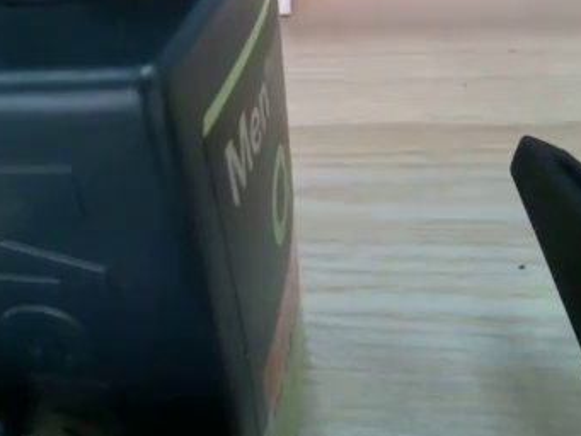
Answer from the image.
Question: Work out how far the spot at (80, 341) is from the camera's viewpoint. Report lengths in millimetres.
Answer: Roughly 61 millimetres.

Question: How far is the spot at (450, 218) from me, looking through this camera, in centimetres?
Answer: About 17.2 centimetres from the camera.

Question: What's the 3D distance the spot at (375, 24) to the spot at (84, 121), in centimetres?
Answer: About 26.1 centimetres.

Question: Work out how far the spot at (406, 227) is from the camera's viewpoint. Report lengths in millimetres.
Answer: About 171 millimetres from the camera.

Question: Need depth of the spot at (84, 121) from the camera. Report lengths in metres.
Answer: Around 0.043 metres.

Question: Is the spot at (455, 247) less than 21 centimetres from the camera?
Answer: Yep

